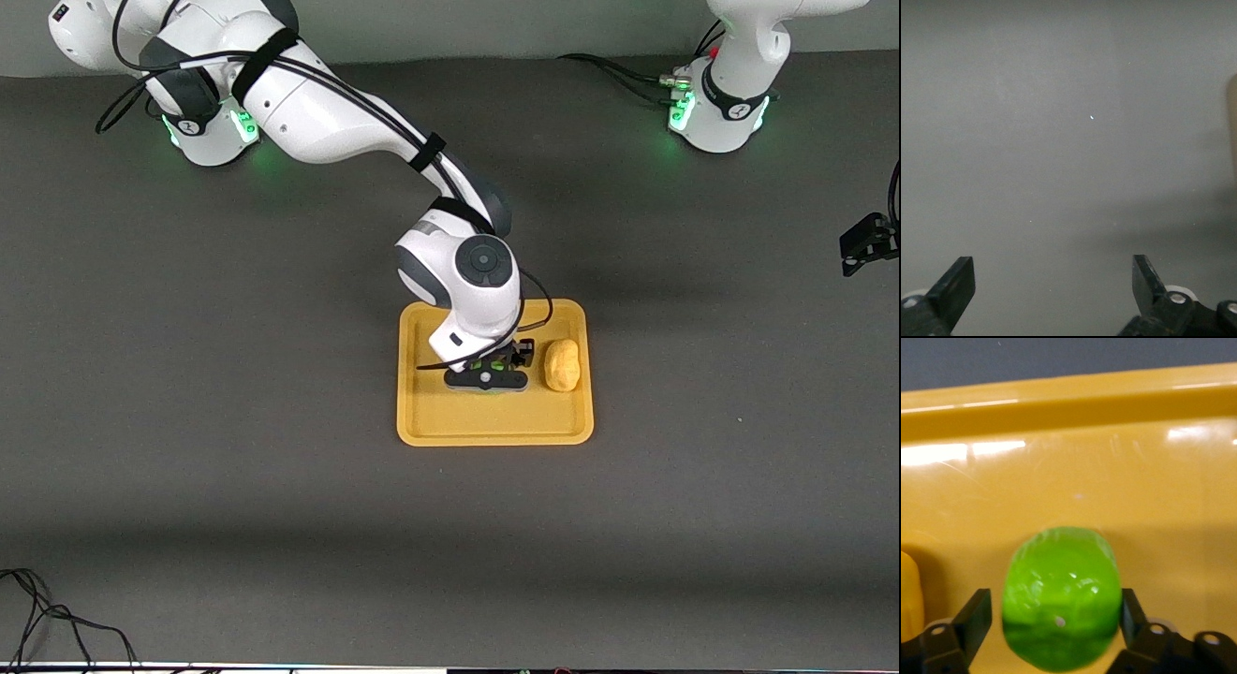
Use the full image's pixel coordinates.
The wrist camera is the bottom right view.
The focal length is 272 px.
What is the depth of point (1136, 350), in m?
0.179
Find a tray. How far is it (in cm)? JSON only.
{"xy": [1087, 401], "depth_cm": 16.4}
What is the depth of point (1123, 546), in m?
0.186
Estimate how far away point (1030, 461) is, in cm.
18.5
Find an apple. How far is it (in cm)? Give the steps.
Position in the image: (1060, 590)
Edges: (1002, 599), (1121, 599)
Span in pixels = 1121 - 1002 = 119 px
True span: about 5.8 cm
Distance from the camera = focal length * true span / span in pixels = 272 * 5.8 / 119 = 13.3 cm
